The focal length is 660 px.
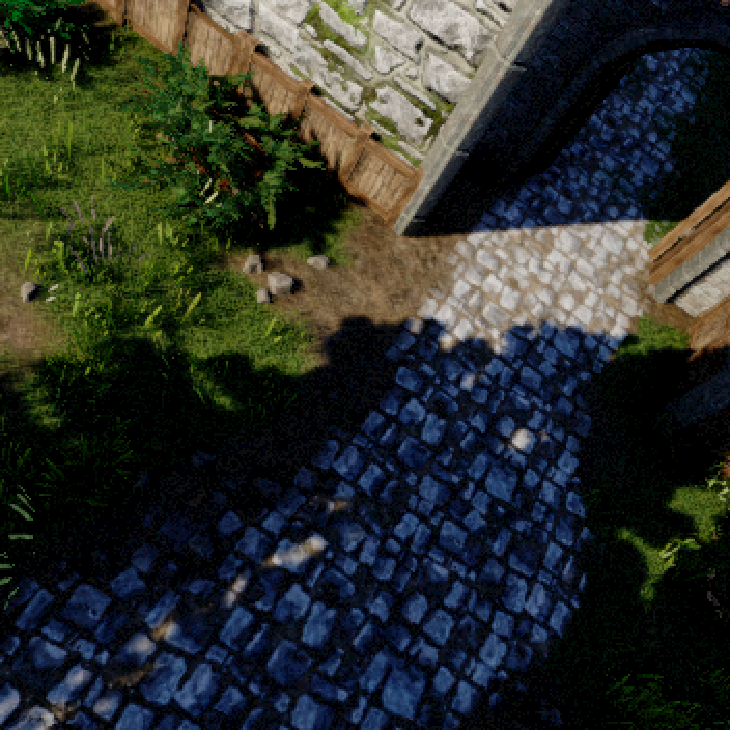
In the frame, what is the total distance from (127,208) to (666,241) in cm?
877

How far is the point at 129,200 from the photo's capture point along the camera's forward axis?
8409mm

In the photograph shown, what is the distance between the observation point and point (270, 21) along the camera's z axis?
344 inches

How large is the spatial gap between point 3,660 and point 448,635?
168 inches

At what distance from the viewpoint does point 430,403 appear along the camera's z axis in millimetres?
8591

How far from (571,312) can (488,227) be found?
190 cm

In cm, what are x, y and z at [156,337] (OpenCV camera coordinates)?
(-236, -33, 768)

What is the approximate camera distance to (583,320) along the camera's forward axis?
10389 mm

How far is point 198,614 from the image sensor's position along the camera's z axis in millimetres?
6487

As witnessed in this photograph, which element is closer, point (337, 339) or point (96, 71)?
point (337, 339)

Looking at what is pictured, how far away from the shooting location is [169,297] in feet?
26.1

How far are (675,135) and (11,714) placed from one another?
1464cm

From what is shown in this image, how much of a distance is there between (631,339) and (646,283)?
1439 millimetres

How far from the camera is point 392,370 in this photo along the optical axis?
8.63 metres

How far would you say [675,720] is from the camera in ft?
25.1

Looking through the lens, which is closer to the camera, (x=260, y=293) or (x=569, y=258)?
(x=260, y=293)

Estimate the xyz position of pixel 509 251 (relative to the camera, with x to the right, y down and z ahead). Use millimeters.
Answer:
(2334, -1827, 10512)

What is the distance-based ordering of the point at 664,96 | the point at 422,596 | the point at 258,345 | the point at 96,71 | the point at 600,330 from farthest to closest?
the point at 664,96, the point at 600,330, the point at 96,71, the point at 258,345, the point at 422,596

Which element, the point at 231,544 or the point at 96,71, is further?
the point at 96,71

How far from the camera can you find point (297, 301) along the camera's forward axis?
28.2 feet

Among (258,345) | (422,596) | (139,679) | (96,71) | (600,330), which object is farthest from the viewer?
(600,330)

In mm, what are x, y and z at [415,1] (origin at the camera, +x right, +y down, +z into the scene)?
(605, -4213, 7547)

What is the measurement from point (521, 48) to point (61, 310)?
580cm
